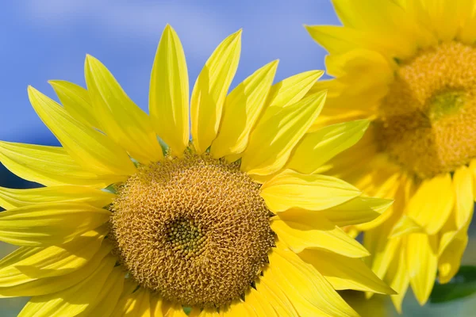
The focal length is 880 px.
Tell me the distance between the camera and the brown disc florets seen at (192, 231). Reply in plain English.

The camera is 51.0 cm from the brown disc florets seen at (192, 231).

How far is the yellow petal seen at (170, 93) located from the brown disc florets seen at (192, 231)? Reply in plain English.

Estimated: 8.2 cm.

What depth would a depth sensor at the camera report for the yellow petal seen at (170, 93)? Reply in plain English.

The yellow petal seen at (170, 93) sits about 48.8 cm away.

